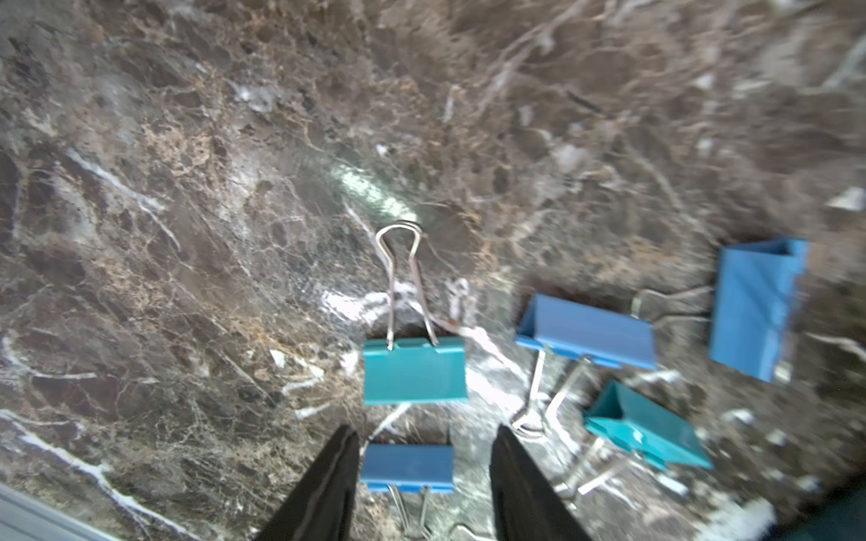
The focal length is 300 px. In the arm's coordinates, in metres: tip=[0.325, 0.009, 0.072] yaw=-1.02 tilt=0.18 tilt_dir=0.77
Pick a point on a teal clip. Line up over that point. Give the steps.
Teal clip: at (416, 369)
Where the gripper would land: (427, 349)
Error right in the picture ≈ -0.005 m
Error up in the picture ≈ -0.008 m
Picture right, in the arm's axes = (cos(yaw), sin(yaw)) = (cos(-1.02), sin(-1.02)) = (0.523, -0.852)
Picture up, in the arm's axes = (-sin(yaw), cos(yaw)) = (0.852, 0.523)
Move = error right * picture right + error up * picture up = -0.005 * (0.523, -0.852) + (-0.008) * (0.852, 0.523) = (-0.009, 0.000) m
New position = tip + move = (0.325, 0.009) + (-0.009, 0.000) = (0.316, 0.009) m
Distance to move = sqrt((-0.009)^2 + 0.000^2) = 0.009 m
Lined up before moving (within 0.02 m)? 0.009 < 0.02, so yes
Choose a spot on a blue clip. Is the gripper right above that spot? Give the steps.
Blue clip: at (759, 267)
Where the gripper would land: (427, 349)
Error right in the picture ≈ 0.129 m
Error up in the picture ≈ 0.043 m
Picture right, in the arm's axes = (cos(yaw), sin(yaw)) = (cos(-1.02), sin(-1.02)) = (0.523, -0.852)
Picture up, in the arm's axes = (-sin(yaw), cos(yaw)) = (0.852, 0.523)
Move = error right * picture right + error up * picture up = 0.129 * (0.523, -0.852) + 0.043 * (0.852, 0.523) = (0.104, -0.087) m
New position = tip + move = (0.325, 0.009) + (0.104, -0.087) = (0.429, -0.078) m
Distance to move = sqrt(0.104^2 + (-0.087)^2) = 0.136 m
Lined up (within 0.02 m)? 0.136 >= 0.02, so no
